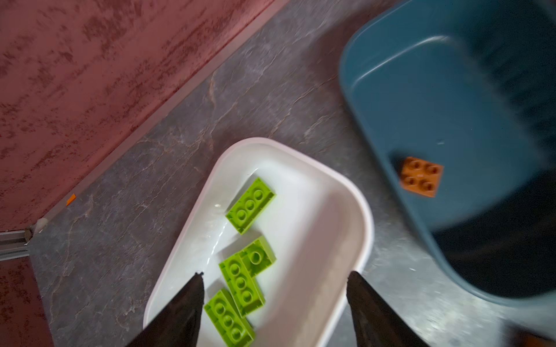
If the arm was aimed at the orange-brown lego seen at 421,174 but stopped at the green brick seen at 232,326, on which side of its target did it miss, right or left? left
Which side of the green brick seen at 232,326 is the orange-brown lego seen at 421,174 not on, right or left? left
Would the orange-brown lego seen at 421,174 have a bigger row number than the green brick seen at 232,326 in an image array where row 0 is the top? no
